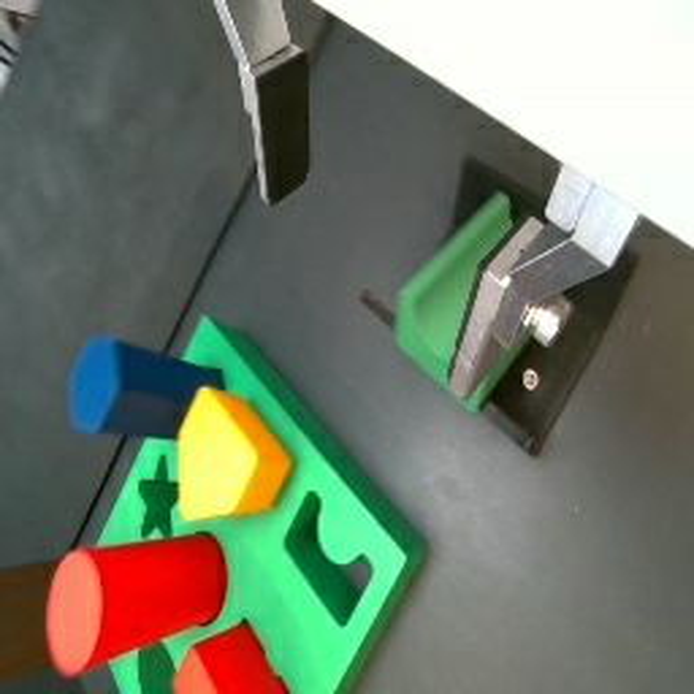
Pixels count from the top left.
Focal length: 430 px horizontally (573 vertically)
Pick the farther one: the spot at pixel <112, 294> or the spot at pixel <543, 318>. The spot at pixel <112, 294>, by depth.
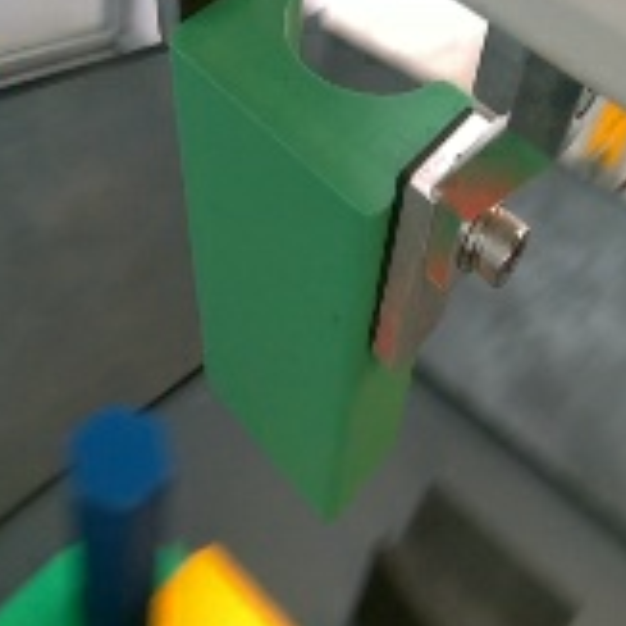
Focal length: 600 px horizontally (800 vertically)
Pick the farther one: the spot at pixel <124, 424> or the spot at pixel <516, 385>. The spot at pixel <516, 385>, by depth.
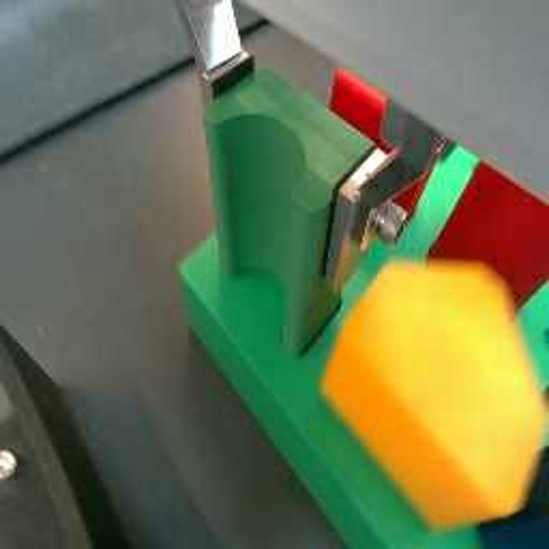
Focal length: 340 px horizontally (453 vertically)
Pick the farther one: the spot at pixel <99, 421> or the spot at pixel <264, 346>. The spot at pixel <99, 421>, by depth.
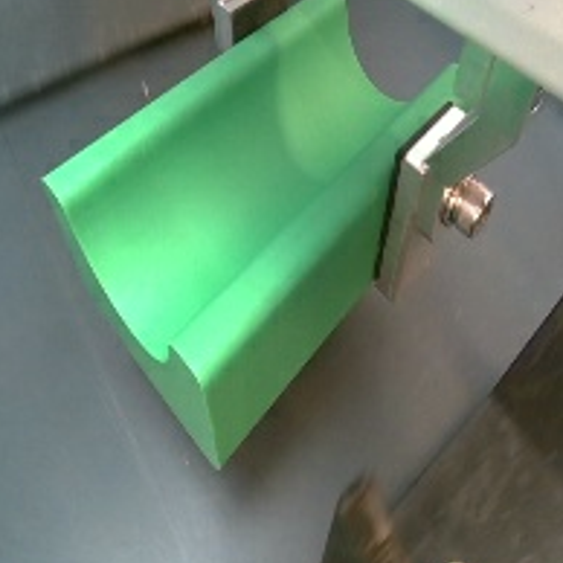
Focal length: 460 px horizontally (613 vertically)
Pick the farther one: the spot at pixel <233, 549> or the spot at pixel <370, 18>. The spot at pixel <370, 18>, by depth.
